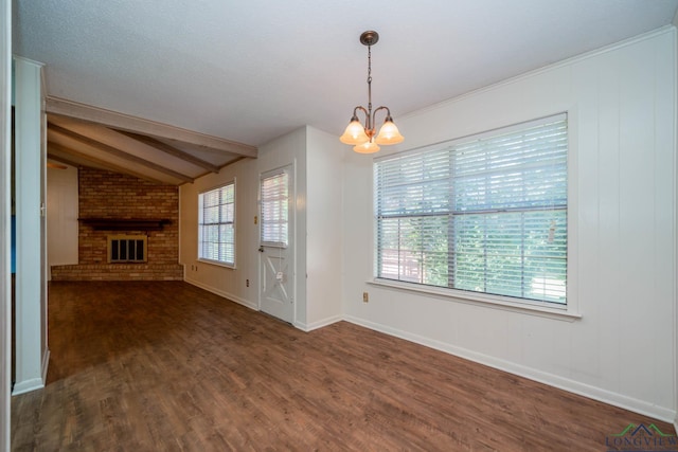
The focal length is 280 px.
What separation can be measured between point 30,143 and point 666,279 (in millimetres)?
4805

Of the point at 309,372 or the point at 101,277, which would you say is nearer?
the point at 309,372

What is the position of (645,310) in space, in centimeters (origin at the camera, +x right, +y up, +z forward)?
(214, -59, 193)

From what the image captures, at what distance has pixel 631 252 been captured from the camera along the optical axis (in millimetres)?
1978

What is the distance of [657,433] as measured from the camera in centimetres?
175

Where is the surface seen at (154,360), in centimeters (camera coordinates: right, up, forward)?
(-184, -134, 274)

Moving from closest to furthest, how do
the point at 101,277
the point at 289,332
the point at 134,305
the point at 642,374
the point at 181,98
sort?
the point at 642,374, the point at 181,98, the point at 289,332, the point at 134,305, the point at 101,277

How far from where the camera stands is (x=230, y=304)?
192 inches

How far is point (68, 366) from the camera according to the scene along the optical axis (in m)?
2.60

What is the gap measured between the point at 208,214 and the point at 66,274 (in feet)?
14.3

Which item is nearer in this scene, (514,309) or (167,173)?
(514,309)

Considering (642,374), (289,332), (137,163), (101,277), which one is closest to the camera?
(642,374)

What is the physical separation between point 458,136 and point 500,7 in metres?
1.19

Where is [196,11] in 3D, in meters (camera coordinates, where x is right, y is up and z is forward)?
(-0.90, 1.36, 1.74)

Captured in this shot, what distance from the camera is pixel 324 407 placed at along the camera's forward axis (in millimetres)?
2020

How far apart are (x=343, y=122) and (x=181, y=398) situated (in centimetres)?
321

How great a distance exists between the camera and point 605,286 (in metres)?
2.07

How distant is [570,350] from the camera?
86.7 inches

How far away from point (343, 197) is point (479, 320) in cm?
223

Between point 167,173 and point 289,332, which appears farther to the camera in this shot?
point 167,173

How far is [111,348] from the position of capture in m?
3.01

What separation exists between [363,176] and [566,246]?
2.25m

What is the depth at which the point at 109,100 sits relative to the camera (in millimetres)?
2947
